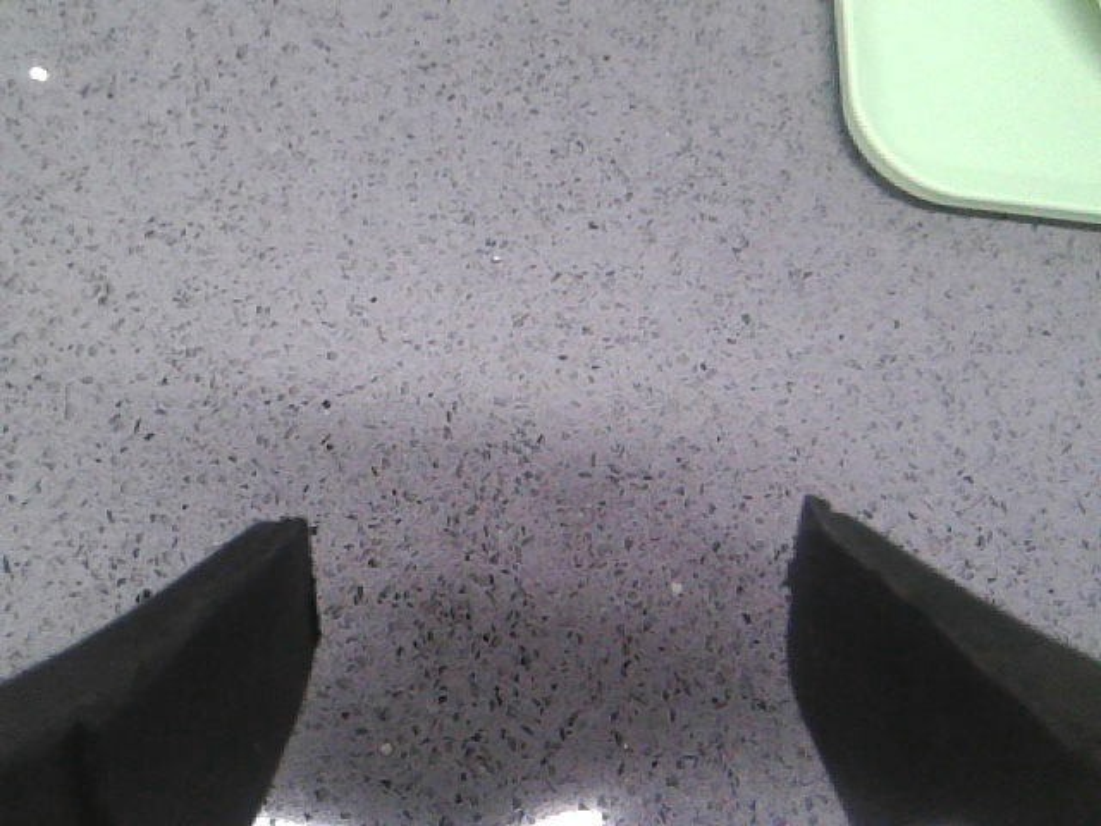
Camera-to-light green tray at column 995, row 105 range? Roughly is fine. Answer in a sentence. The camera is 11 inches from the light green tray at column 995, row 105.
